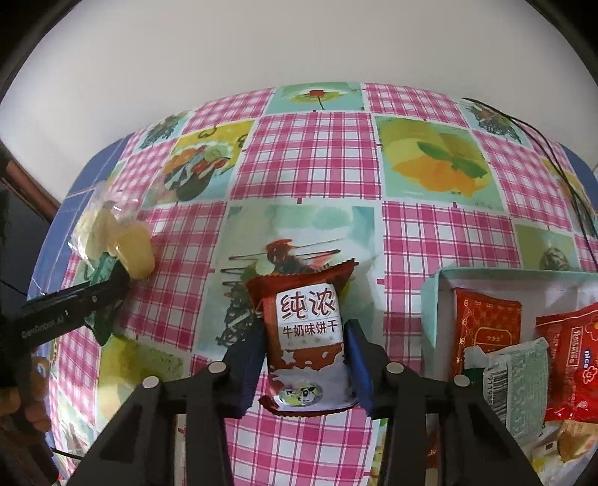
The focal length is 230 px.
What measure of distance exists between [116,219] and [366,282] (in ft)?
0.76

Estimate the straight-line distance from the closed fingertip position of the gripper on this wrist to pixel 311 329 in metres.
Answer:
0.02

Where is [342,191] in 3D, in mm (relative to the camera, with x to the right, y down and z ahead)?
(30, -55, 168)

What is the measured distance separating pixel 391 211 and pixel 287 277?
0.305ft

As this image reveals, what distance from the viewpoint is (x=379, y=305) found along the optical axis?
0.439ft

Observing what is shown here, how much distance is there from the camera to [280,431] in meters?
0.11

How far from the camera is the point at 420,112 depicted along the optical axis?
19.7cm

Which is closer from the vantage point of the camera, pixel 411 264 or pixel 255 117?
pixel 411 264

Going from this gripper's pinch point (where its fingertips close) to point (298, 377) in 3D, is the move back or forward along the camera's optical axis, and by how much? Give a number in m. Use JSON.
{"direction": "back", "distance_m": 0.029}

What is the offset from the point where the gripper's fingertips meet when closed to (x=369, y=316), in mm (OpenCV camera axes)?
(39, -4, 3)

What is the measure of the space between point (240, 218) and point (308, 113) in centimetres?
14.7

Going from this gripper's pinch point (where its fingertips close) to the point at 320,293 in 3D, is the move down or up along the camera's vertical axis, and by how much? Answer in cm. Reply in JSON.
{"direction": "up", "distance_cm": 2.1}

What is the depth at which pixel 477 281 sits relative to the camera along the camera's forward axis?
0.11 m

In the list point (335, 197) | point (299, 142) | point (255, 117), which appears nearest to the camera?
point (335, 197)

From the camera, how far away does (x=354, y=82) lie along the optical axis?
238 millimetres

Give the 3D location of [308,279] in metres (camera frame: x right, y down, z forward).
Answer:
(0.003, 0.008, 0.119)

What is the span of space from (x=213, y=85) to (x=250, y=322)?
13.79 inches

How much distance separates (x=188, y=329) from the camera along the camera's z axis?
0.480 ft

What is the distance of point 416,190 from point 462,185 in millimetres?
48

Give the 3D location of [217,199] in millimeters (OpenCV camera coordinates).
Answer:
(-75, -56, 186)

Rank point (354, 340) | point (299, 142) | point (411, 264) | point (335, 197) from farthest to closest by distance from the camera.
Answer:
1. point (299, 142)
2. point (335, 197)
3. point (411, 264)
4. point (354, 340)

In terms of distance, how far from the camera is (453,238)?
0.14 metres

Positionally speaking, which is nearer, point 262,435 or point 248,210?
point 262,435

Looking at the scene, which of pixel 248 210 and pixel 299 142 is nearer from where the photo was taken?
pixel 248 210

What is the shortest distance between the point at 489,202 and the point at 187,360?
26.9cm

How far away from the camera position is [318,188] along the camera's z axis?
172mm

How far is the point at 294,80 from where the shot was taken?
0.25 meters
